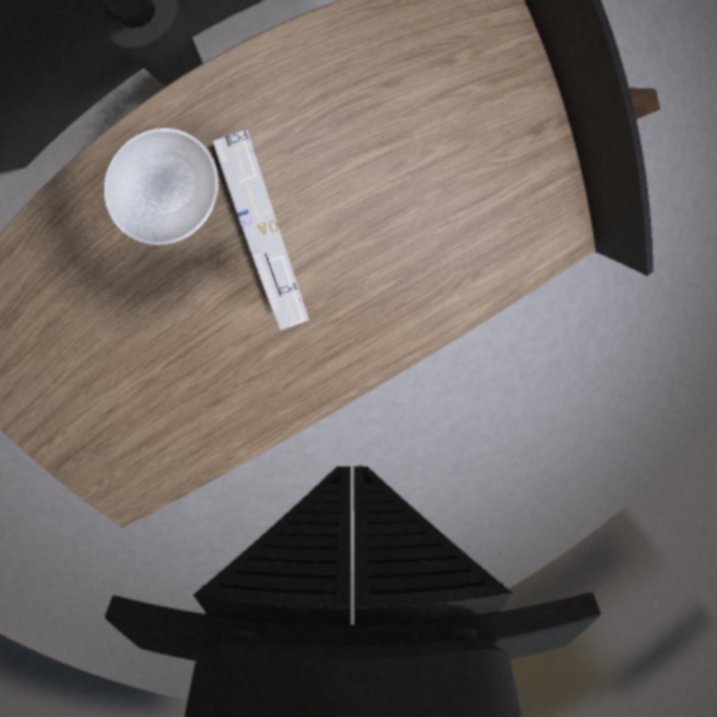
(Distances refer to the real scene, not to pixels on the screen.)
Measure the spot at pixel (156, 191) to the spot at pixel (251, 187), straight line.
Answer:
13.8cm
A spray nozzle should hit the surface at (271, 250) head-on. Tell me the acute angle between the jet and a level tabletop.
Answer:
90 degrees
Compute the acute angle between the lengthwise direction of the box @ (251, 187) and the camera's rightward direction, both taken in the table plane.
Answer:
77 degrees
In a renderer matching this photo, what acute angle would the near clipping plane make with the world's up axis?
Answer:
56 degrees
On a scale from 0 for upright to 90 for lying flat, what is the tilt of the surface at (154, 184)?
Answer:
90 degrees
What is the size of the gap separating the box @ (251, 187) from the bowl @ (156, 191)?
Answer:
0.8cm
